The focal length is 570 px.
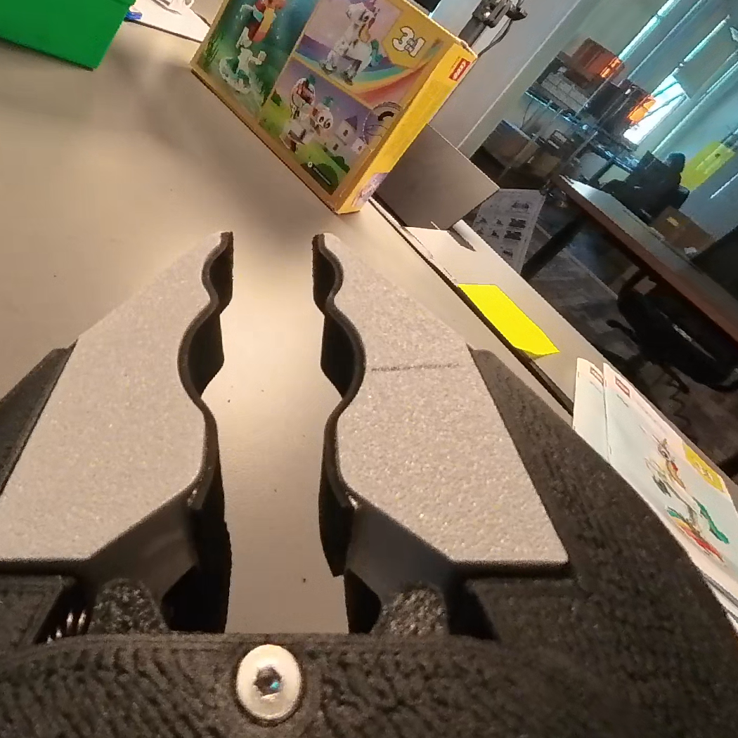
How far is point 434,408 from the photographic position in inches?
3.47

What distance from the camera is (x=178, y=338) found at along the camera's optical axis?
94mm

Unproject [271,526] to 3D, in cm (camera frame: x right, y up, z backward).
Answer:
(-3.5, -5.1, -19.8)

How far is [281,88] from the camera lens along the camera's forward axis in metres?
0.408

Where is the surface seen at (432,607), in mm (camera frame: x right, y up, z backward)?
(6, -24, -65)

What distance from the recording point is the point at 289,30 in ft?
1.287

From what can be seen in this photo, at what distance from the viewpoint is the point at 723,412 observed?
14.076 feet

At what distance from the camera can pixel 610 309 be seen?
14.737ft

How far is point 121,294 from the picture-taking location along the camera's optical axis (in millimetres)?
220

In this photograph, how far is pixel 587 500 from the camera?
0.079m

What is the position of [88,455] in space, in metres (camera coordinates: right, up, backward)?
(-0.038, -0.012, -0.074)

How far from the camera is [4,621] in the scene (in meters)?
0.057
